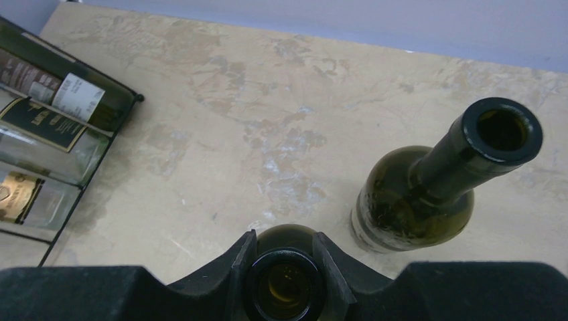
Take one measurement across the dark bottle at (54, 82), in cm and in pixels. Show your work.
Real size ~ 7.3 cm
Edge pixels: (44, 102), (70, 56)
Apparent size = sqrt((70 - 44)**2 + (102 - 56)**2) = 53 px
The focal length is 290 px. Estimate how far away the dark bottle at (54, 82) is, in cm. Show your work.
Depth = focal length * real size / apparent size = 290 * 7.3 / 53 = 39.9 cm
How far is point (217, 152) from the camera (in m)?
0.443
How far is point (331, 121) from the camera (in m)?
0.439
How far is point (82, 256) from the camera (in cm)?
41.4
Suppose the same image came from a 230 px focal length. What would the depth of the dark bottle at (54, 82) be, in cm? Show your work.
Depth = focal length * real size / apparent size = 230 * 7.3 / 53 = 31.7 cm
